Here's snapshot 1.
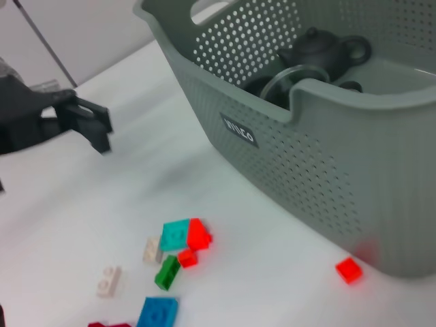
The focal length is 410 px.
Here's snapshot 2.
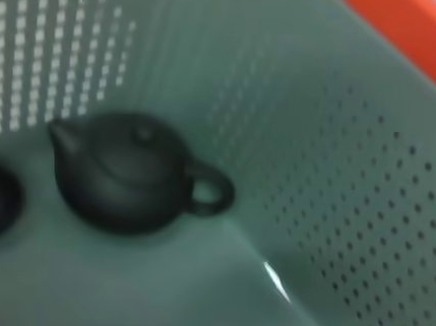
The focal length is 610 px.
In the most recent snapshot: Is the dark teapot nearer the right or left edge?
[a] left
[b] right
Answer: [a]
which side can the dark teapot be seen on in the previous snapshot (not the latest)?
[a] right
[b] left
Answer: [a]
